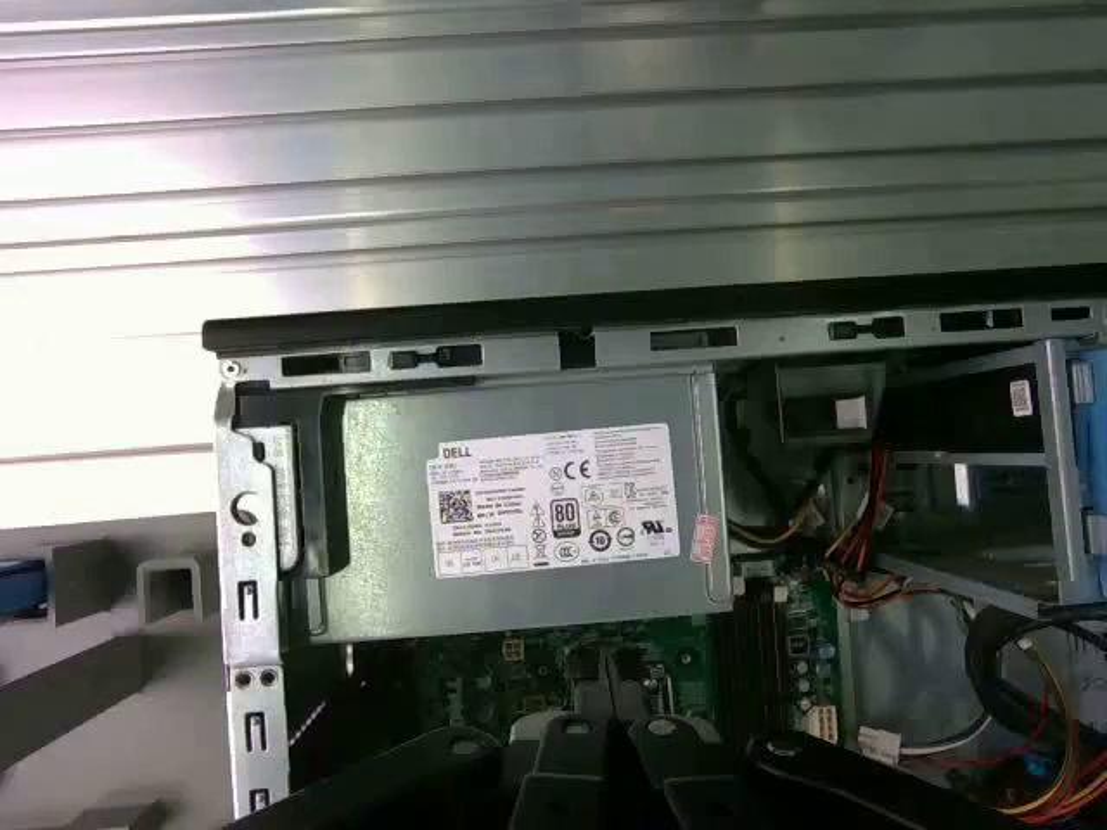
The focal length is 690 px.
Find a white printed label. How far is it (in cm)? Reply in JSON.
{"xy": [585, 497], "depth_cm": 21.6}
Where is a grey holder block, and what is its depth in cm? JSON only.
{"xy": [182, 583], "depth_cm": 33.9}
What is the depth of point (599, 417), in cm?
21.7
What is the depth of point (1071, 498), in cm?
21.4
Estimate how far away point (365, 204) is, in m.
0.38
